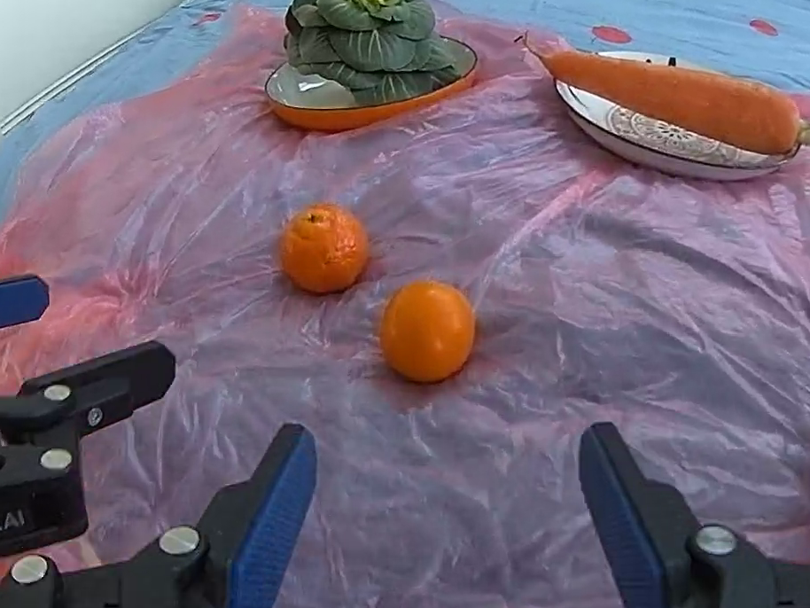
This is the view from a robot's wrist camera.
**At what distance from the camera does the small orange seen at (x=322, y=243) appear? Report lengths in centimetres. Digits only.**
25.4

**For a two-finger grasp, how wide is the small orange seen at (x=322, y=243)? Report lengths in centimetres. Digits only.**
4.4

